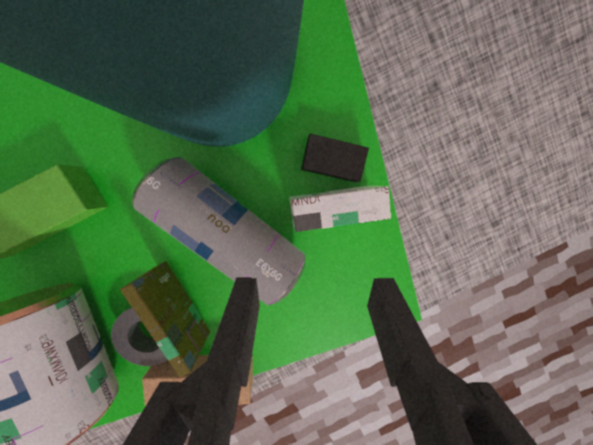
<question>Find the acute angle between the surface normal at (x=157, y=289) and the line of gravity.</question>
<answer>90°</answer>
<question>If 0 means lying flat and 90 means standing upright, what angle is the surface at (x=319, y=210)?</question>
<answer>0°</answer>
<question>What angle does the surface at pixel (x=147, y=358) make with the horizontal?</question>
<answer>0°</answer>
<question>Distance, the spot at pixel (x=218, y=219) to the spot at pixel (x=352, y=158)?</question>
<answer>12 cm</answer>
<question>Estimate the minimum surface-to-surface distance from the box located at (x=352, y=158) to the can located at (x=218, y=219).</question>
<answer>5 cm</answer>
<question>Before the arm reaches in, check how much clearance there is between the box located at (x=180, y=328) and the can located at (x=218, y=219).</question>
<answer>4 cm</answer>
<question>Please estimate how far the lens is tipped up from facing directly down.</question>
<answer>10°</answer>
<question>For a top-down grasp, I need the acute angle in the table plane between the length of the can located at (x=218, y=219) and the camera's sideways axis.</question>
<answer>40°</answer>
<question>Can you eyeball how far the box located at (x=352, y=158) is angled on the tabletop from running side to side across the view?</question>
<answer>12°</answer>
